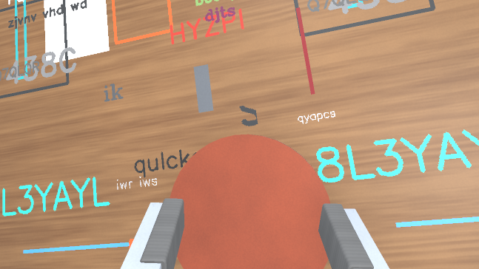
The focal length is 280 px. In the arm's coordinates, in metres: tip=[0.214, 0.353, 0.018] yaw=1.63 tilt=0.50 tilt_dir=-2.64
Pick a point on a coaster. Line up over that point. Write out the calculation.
Coaster: at (250, 213)
Going straight down, the gripper lands at: (257, 207)
Offset right in the picture ≈ -0.003 m
Offset up in the picture ≈ -0.004 m
Picture right, in the arm's axes = (cos(yaw), sin(yaw)) = (cos(1.63), sin(1.63)) = (-0.059, 0.998)
Picture up, in the arm's axes = (-sin(yaw), cos(yaw)) = (-0.998, -0.059)
Move = offset right · picture right + offset up · picture up = -0.003 · (-0.059, 0.998) + (-0.004) · (-0.998, -0.059) = (0.004, -0.003) m
Goal = tip + move = (0.214, 0.353) + (0.004, -0.003) = (0.218, 0.350) m
Distance to move = √(0.004² + (-0.003)²) = 0.005 m
Lined up already (within 0.02 m)? 0.005 < 0.02, so yes
